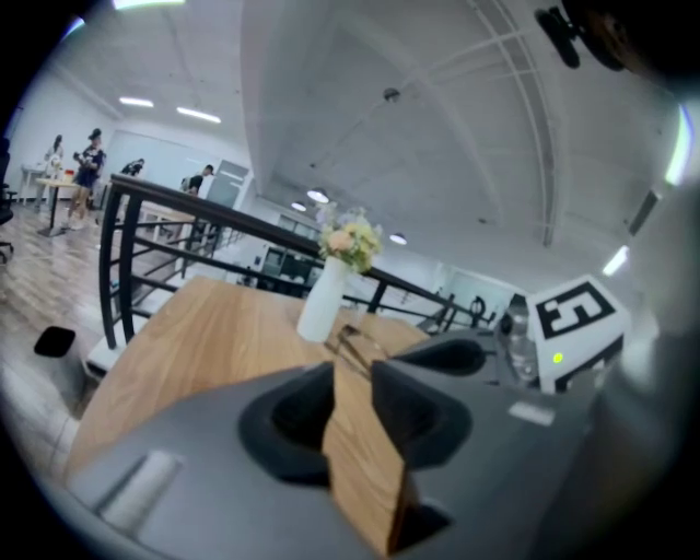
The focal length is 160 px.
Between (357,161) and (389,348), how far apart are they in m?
4.096

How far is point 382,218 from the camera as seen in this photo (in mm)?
5703

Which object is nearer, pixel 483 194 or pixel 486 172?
pixel 486 172

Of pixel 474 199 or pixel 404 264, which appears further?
pixel 404 264

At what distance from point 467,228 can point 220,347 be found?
5540 mm

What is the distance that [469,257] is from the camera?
4.791m

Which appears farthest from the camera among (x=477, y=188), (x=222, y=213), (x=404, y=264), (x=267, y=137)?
(x=404, y=264)

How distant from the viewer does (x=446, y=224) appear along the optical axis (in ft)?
14.902

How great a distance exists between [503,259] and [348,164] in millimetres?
5017

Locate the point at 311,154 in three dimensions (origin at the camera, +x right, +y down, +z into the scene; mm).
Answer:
(-961, -3029, 3370)

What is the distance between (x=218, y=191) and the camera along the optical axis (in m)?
3.195

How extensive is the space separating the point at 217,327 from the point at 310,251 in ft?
1.679

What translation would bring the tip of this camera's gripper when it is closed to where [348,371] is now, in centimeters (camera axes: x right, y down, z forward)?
(-1.4, 16.7, 25.7)

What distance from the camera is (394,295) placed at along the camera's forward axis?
5991 millimetres

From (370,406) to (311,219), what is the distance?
672.9 cm

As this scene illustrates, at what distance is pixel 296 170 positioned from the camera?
13.586 feet

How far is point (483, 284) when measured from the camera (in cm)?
493.0

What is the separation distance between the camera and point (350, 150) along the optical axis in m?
3.034

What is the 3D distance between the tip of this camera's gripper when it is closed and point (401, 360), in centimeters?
6.5

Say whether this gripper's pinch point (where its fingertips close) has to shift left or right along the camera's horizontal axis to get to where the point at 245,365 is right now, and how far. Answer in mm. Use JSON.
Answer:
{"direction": "left", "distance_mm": 201}

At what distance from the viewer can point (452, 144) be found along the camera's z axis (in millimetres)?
2091

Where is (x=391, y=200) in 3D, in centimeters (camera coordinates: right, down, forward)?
(120.1, -238.4, 460.6)

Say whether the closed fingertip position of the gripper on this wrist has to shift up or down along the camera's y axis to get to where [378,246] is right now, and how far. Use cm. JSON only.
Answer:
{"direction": "up", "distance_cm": 14.3}

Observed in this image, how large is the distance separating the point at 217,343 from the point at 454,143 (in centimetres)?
363.2

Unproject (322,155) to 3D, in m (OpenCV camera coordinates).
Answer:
(-0.690, -2.975, 3.376)

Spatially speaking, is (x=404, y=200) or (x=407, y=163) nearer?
(x=407, y=163)

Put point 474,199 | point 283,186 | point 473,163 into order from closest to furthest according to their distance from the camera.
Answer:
1. point 473,163
2. point 474,199
3. point 283,186
